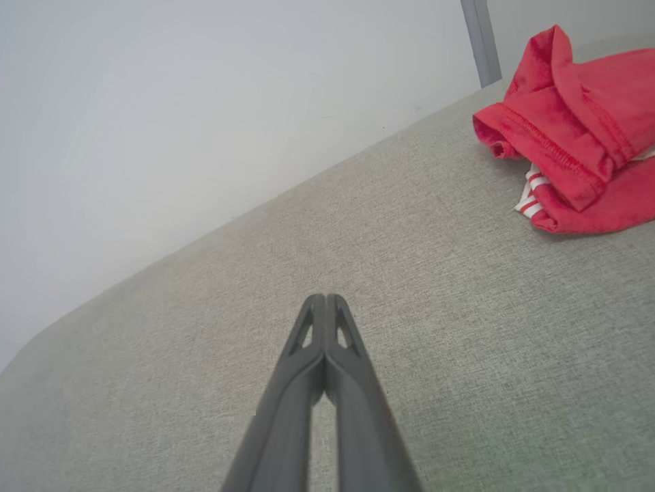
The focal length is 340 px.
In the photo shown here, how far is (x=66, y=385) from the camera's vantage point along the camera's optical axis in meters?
0.352

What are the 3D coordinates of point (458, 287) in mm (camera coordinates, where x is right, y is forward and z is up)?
(77, 199, -25)

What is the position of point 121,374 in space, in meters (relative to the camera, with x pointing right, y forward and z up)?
(-0.193, 0.306, -0.121)

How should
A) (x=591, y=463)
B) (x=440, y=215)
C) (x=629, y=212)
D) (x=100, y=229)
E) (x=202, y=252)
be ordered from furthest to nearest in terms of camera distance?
(x=100, y=229) > (x=202, y=252) > (x=440, y=215) > (x=629, y=212) > (x=591, y=463)

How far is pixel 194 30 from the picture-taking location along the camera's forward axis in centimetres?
48.4

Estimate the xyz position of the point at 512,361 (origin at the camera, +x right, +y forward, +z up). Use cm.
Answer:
(8.8, 16.0, -5.5)

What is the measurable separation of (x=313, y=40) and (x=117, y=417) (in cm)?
53.9

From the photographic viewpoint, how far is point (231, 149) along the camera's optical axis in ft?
1.923

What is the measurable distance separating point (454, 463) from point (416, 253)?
0.126 m

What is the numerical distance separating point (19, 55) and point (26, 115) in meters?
0.090

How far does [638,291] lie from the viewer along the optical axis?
152 mm

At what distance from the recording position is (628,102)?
0.184 meters

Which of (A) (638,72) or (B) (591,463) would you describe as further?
(A) (638,72)

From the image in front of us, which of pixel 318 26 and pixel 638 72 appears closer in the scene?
pixel 638 72

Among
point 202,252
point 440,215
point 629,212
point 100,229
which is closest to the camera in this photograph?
point 629,212

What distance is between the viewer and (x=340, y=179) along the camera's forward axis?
37.9 centimetres

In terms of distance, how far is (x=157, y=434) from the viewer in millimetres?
233

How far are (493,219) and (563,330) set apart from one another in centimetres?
8.8

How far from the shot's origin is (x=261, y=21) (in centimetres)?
49.1

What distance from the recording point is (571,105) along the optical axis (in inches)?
8.20

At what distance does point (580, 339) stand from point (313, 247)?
19.6 cm

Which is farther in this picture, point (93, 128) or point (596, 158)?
point (93, 128)

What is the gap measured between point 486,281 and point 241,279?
21.0 cm
